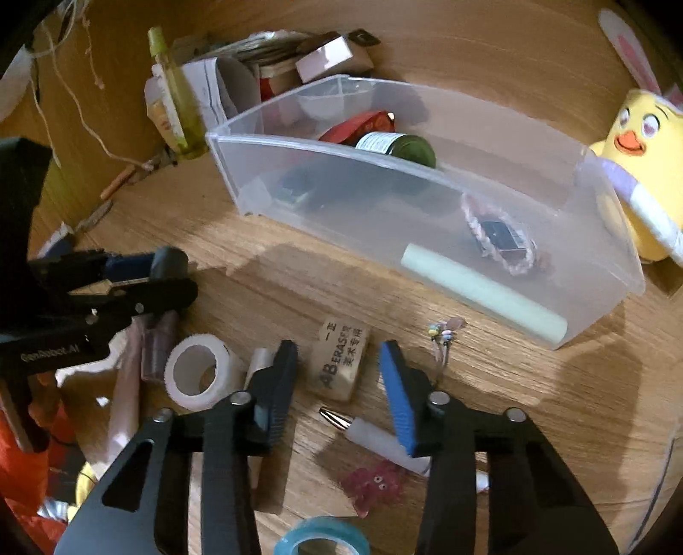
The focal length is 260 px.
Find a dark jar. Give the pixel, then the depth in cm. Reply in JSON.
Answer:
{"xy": [397, 149], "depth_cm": 14.8}

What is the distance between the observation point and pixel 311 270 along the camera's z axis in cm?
16.4

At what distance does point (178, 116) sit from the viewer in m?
0.251

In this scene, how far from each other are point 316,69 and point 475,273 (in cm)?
28.6

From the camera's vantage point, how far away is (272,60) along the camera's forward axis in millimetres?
221

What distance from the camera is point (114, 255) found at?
0.448 ft

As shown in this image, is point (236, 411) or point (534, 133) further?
point (534, 133)

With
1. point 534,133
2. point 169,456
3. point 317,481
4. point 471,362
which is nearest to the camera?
point 169,456

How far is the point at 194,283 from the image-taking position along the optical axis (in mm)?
138

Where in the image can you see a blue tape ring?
[320,533]

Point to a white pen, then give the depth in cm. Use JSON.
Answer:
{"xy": [376, 436], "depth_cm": 9.7}

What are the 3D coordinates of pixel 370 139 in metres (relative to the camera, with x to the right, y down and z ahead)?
(0.024, -0.104, 0.169)

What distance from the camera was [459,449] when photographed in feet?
0.176

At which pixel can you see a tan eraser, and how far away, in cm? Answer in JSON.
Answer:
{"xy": [340, 363], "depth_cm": 11.7}

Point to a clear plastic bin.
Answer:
(325,205)

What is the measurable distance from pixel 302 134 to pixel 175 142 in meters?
0.236

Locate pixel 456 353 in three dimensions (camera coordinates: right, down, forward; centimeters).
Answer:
(6.2, 3.6, 12.3)

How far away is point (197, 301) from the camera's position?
160 mm

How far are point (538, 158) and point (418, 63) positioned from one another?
0.197 meters

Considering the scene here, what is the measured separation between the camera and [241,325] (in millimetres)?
146

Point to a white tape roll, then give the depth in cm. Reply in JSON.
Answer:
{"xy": [197, 371], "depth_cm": 11.7}

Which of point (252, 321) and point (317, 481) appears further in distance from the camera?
point (252, 321)

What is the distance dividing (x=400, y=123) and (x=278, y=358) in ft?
0.780
